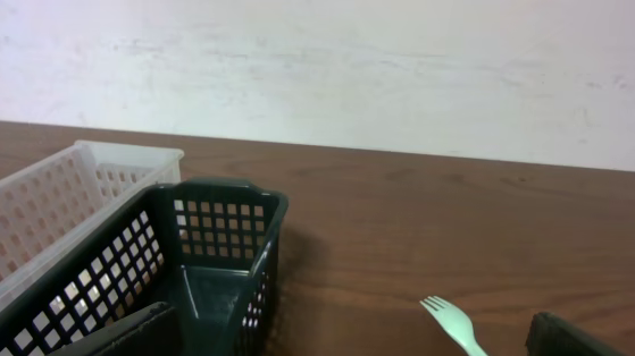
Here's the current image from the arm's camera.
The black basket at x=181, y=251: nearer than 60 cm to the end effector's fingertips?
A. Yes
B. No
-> A. Yes
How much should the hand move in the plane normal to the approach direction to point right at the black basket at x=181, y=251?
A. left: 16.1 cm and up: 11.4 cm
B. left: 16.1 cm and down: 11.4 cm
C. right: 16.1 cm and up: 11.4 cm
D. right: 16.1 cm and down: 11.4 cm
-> B. left: 16.1 cm and down: 11.4 cm
